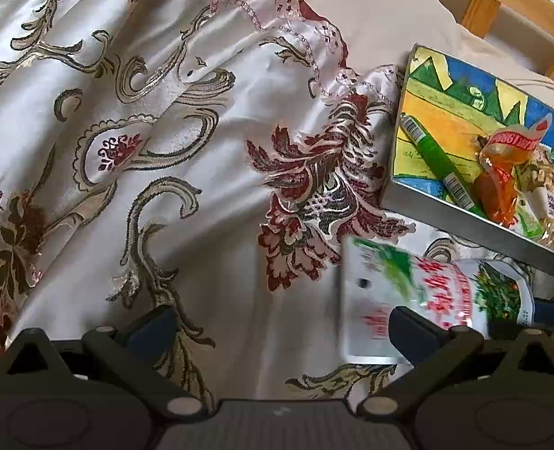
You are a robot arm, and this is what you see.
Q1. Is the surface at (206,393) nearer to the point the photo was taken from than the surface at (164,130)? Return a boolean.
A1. True

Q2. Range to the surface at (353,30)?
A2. Approximately 35.8 cm.

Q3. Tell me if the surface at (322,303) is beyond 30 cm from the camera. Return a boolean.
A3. False

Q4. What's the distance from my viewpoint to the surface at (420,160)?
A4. Depth: 29.1 cm.

